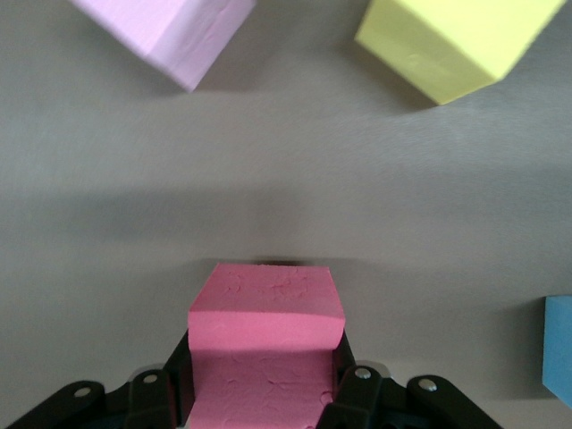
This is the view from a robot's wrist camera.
- Distance (the held red cube at (265, 308), point (113, 45)) (inches): 6.9
- 3D distance between point (439, 372) and point (271, 260) (inches): 5.1
- closer to camera (point (455, 257) vs the held red cube at (265, 308)): held red cube at (265, 308)
- distance from camera to point (439, 372) (inches): 8.7
- point (290, 304) depth (inches): 5.4
- point (271, 260) observed depth (inches): 8.4
- sensor-to-point (113, 45) distance (inches): 7.7
